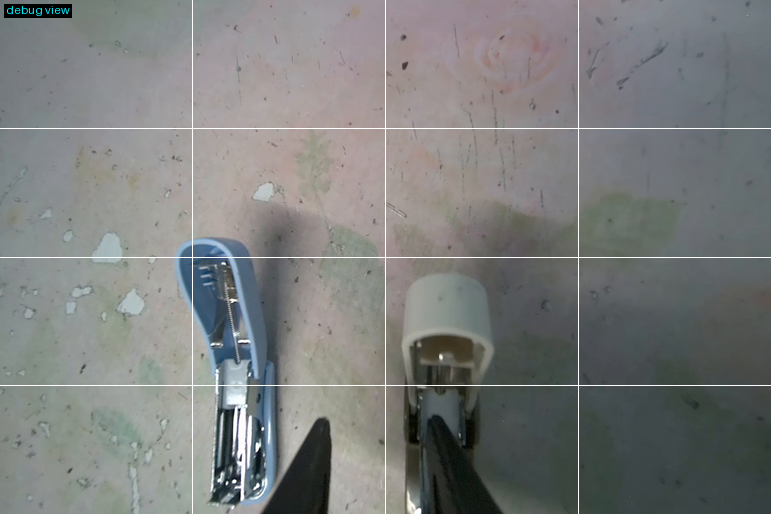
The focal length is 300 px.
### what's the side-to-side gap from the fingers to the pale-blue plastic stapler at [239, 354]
5.9 cm left.

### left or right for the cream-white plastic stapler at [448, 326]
Right.

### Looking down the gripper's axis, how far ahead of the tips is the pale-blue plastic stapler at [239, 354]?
Approx. 4.1 cm.

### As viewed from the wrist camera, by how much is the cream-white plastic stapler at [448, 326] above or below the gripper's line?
4.7 cm up.

